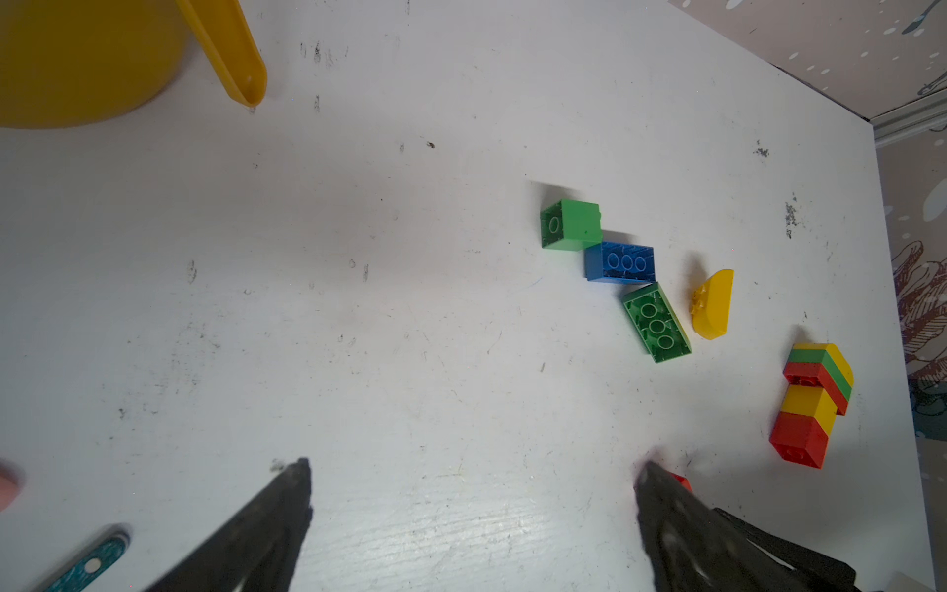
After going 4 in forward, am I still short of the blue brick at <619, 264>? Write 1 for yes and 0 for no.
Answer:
1
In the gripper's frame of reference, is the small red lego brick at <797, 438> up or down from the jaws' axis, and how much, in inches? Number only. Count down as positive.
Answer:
8.2
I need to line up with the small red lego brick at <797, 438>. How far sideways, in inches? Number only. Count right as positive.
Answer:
13.8
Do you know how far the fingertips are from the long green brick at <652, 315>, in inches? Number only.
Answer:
10.5
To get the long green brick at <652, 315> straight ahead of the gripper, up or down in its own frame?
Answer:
down
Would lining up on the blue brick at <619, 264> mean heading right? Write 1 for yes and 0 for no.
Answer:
1
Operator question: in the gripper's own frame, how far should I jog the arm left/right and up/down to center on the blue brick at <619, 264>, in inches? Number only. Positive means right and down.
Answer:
5.3, 1.1
